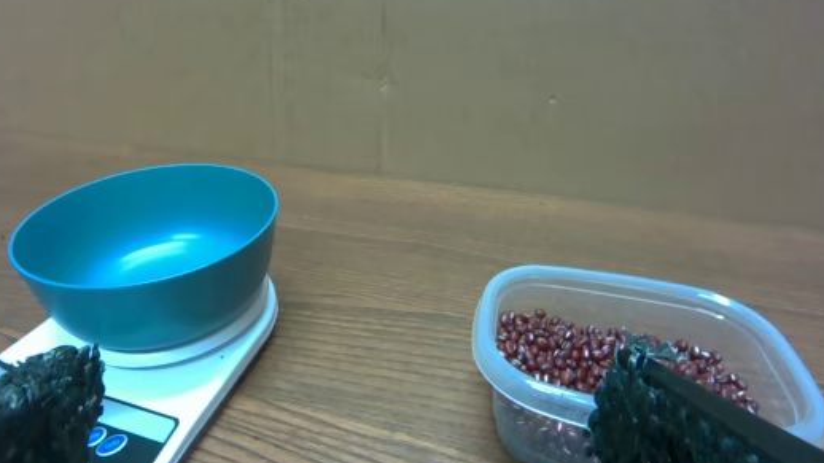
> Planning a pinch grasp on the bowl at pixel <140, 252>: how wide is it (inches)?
Approx. 5.4 in.
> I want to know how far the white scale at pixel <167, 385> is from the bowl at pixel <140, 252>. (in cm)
Approx. 12.9 cm.
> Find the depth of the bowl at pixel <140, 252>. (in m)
Approx. 0.406 m.
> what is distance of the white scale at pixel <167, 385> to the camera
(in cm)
Approx. 31.2 cm.
